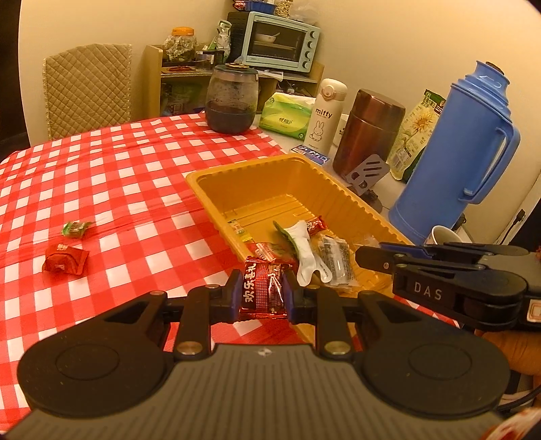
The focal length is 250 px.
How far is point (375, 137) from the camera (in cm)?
45.7
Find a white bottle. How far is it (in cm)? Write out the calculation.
Location: (326, 115)
Edges: (311, 112), (339, 120)
Apparent size = √((339 − 311)² + (120 − 112)²) = 29 px
True size ≈ 6.5 cm
Depth = focal length × true size / apparent size = 250 × 6.5 / 29 = 56.0 cm
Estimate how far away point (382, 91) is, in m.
0.976
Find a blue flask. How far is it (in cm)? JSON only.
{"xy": [453, 156], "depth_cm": 30.5}
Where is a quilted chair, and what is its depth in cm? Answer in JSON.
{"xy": [86, 88], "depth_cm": 80.3}
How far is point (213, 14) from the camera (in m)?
1.057
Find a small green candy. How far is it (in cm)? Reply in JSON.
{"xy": [76, 228], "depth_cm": 27.2}
